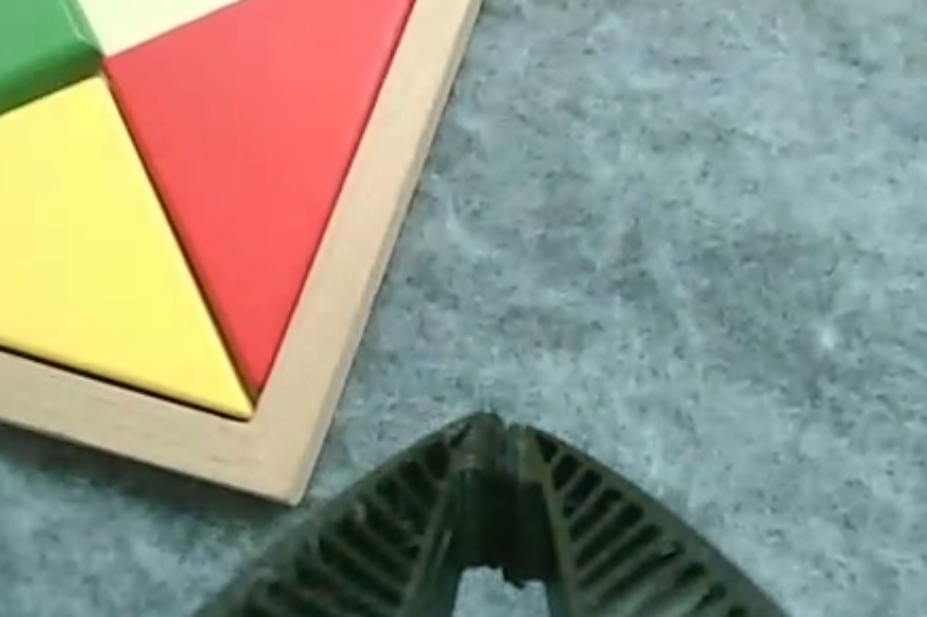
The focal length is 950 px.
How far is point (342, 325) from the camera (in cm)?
15.4
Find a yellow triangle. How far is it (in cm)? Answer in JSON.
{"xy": [18, 234], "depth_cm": 15.6}
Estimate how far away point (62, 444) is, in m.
0.15
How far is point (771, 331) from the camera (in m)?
0.16
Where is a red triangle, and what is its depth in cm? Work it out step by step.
Position in the image: (249, 102)
Endpoints: (106, 61), (351, 157)
Size in the image = sqrt((351 - 106)^2 + (157 - 61)^2) = 263 px
Physical size ≈ 4.7 cm
Distance from the camera = focal length * physical size / size in the image = 950 * 4.7 / 263 = 17.0 cm
